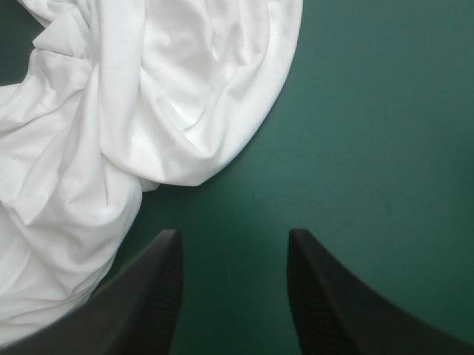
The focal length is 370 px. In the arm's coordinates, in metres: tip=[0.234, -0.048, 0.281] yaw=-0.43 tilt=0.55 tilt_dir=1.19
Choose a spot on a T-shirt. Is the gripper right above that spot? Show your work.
T-shirt: pixel (127, 111)
Going straight down, the gripper lands at: (244, 237)
Gap right in the image ≈ -0.090 m
Gap up in the image ≈ 0.104 m
Image right, in the arm's axes = (cos(yaw), sin(yaw)) = (cos(-0.43), sin(-0.43)) = (0.909, -0.417)
Image up, in the arm's axes = (-sin(yaw), cos(yaw)) = (0.417, 0.909)
Move = gap right × image right + gap up × image up = -0.090 × (0.909, -0.417) + 0.104 × (0.417, 0.909) = (-0.038, 0.132) m
New position = tip + move = (0.234, -0.048) + (-0.038, 0.132) = (0.196, 0.084) m
Distance to move = √((-0.038)² + 0.132²) = 0.137 m
Lined up (within 0.02 m)? 0.137 ≥ 0.02, so no
